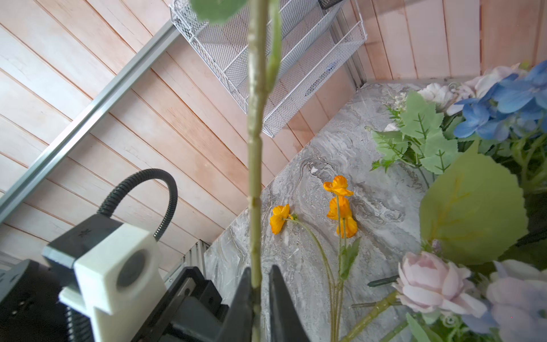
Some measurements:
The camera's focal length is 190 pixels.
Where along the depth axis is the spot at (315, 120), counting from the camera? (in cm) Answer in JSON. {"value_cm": 64.4}
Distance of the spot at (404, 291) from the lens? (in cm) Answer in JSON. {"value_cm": 16.0}
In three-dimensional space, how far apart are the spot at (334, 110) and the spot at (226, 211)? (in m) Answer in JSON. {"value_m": 0.493}
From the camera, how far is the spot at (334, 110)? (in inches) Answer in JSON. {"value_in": 25.8}
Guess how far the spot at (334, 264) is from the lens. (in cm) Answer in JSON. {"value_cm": 32.9}
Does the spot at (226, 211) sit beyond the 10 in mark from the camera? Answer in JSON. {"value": true}
